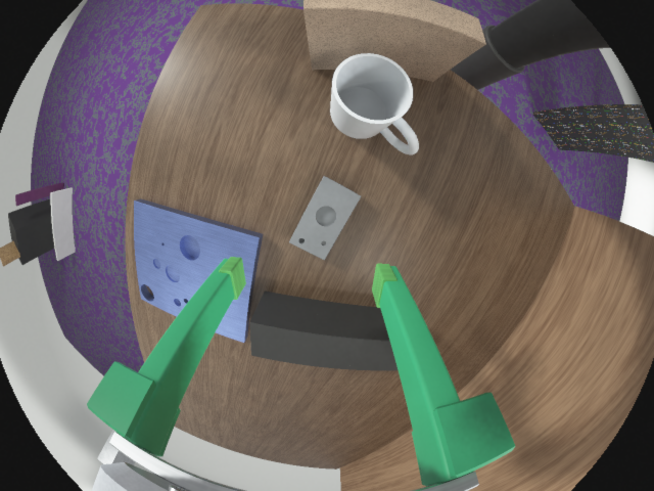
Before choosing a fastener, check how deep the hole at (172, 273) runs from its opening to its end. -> Approx. 0.4 cm
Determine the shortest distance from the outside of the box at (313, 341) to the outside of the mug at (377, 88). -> Approx. 19.9 cm
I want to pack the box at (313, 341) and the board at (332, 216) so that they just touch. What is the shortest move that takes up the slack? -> Approx. 6.5 cm
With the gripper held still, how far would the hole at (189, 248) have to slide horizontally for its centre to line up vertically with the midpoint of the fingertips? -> Approx. 16.9 cm
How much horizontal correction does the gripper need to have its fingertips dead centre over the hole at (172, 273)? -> Approx. 22.1 cm
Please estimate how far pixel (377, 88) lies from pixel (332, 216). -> Approx. 15.5 cm
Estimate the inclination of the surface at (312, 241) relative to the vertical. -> Approx. 90 deg
